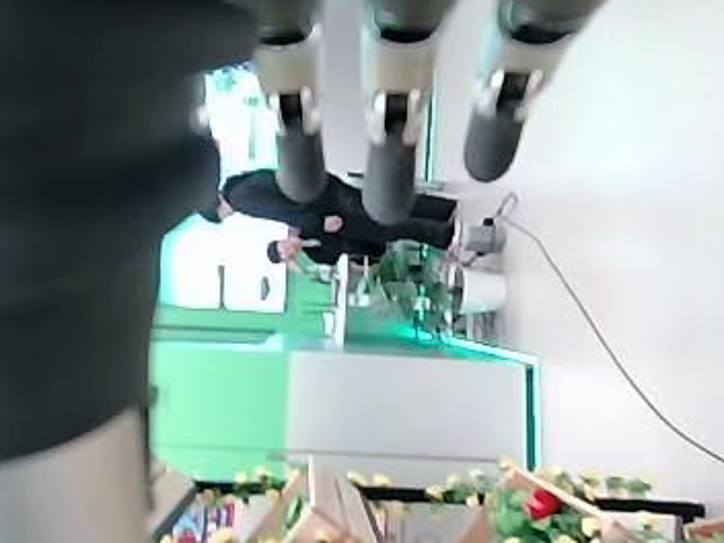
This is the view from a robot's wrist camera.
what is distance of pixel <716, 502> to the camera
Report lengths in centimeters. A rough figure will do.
148 centimeters
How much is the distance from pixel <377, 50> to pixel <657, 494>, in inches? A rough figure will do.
73 inches
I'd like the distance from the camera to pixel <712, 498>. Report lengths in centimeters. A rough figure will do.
150 centimeters
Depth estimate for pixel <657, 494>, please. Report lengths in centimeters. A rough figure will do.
173 centimeters
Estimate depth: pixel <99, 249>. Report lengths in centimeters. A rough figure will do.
6 centimeters
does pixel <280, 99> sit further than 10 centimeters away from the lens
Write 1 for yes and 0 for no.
1
